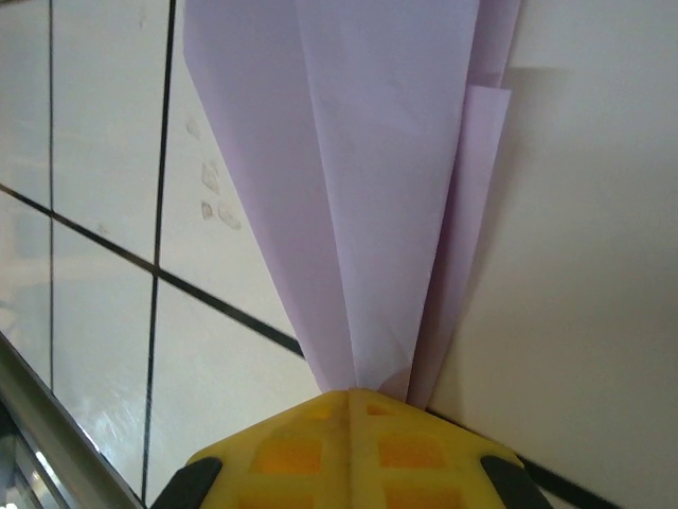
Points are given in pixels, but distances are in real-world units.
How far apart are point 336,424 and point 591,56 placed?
0.072m

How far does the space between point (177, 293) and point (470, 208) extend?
0.103 meters

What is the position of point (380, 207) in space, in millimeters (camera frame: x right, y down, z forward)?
(8, -10, 84)

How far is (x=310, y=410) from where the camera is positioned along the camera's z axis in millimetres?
80

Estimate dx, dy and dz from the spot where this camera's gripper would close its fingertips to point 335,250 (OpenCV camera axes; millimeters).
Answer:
(-3, -36, 1)

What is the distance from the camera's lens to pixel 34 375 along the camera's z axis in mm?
253

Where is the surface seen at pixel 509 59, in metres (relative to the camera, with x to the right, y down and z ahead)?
(0.029, -0.033, 0.069)

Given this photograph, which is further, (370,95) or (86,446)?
(86,446)

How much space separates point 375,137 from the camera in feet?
0.272

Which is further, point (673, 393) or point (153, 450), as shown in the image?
point (153, 450)

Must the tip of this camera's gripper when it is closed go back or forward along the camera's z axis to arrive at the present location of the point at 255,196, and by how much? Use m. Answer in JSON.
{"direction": "forward", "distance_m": 0.018}

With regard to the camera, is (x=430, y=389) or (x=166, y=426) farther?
(x=166, y=426)

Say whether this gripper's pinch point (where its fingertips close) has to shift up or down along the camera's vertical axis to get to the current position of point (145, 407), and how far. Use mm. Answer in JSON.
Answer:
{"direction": "down", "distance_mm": 23}

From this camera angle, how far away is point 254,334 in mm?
117

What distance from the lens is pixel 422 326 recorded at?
0.082 metres

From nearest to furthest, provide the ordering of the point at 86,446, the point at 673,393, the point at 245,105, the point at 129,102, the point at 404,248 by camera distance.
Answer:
1. the point at 673,393
2. the point at 404,248
3. the point at 245,105
4. the point at 129,102
5. the point at 86,446

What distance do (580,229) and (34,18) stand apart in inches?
9.75

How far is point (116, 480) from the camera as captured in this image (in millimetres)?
190

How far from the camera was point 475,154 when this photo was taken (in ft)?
0.236

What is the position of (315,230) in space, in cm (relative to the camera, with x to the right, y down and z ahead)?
(-0.6, -0.7, 9.9)

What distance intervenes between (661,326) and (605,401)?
0.57 inches

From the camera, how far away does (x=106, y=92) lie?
0.519 ft

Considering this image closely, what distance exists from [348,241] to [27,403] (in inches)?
10.92

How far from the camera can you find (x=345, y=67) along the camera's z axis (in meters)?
0.086

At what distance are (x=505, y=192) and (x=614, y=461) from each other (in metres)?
0.046

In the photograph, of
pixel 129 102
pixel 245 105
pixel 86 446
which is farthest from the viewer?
pixel 86 446

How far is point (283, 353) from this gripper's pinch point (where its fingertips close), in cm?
2.6
